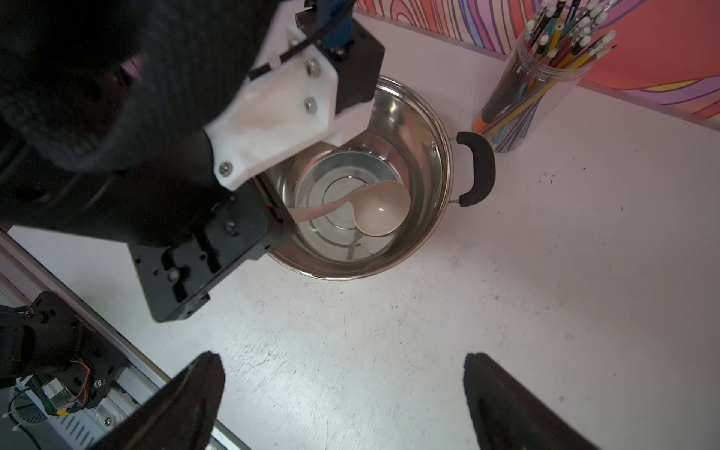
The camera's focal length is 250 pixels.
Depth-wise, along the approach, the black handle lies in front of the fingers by 22 centimeters.
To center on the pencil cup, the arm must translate right.
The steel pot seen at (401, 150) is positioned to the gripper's right.
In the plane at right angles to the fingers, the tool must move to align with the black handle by 15 centimeters to the right and 3 centimeters up.
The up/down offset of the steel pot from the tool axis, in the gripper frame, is 1 centimeter up.
